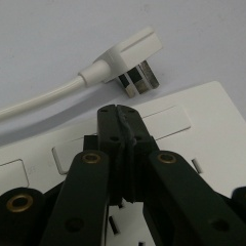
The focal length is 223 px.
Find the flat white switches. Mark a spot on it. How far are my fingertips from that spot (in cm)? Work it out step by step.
Where the fingertips would meet: pixel (120, 127), depth ≈ 11.2 cm
Flat white switches: pixel (164, 122), depth ≈ 11.9 cm
Forward = object depth − fingertip depth = 11.9 − 11.2 = 0.7 cm
Right of the fingertips ≈ 2.4 cm
Down from the fingertips ≈ -0.2 cm
Straight-line distance = √(forward² + right² + down²) = √(0.7² + 2.4² + (-0.2)²) = 2.5 cm
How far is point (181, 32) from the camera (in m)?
0.181
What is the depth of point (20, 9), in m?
0.172
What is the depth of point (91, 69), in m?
0.129
